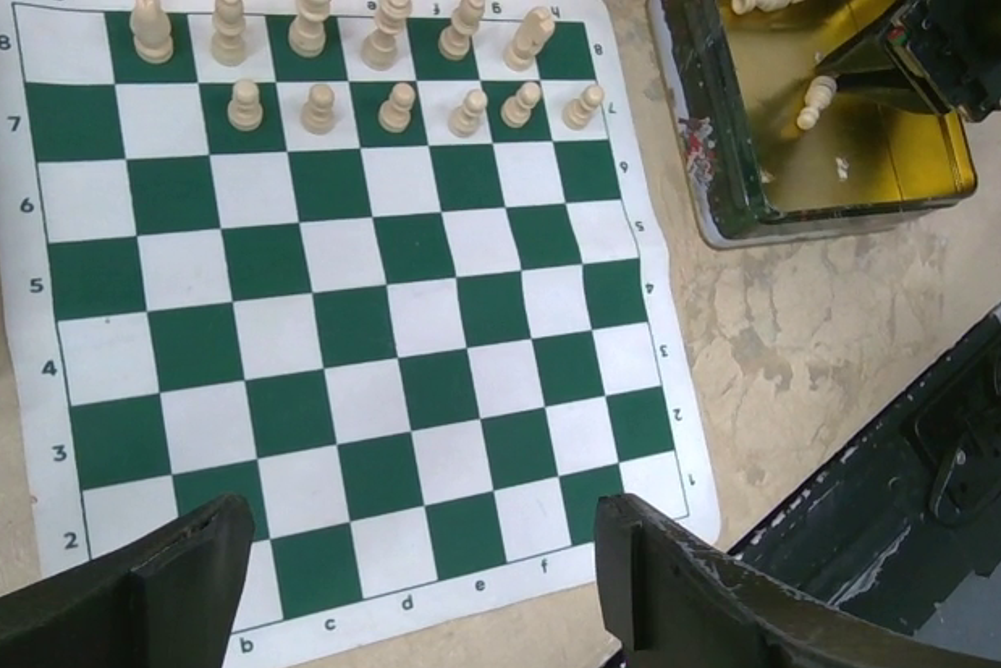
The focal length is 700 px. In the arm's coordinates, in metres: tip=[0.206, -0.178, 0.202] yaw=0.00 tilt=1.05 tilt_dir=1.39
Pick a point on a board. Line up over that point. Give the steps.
Board: pixel (340, 321)
Where the gripper would land: (328, 520)
Offset right in the picture ≈ 0.001 m
Offset up in the picture ≈ 0.095 m
Picture right, in the arm's axes = (cos(yaw), sin(yaw)) = (cos(0.00), sin(0.00)) = (1.000, 0.000)
Picture up, in the arm's axes = (-sin(yaw), cos(yaw)) = (0.000, 1.000)
Move = offset right × picture right + offset up × picture up = 0.001 × (1.000, 0.000) + 0.095 × (0.000, 1.000) = (0.001, 0.095) m
Target = tip + move = (0.206, -0.178) + (0.001, 0.095) = (0.207, -0.083) m
Distance to move = √(0.001² + 0.095²) = 0.095 m
Lined up already (within 0.02 m)? 0.095 ≥ 0.02, so no
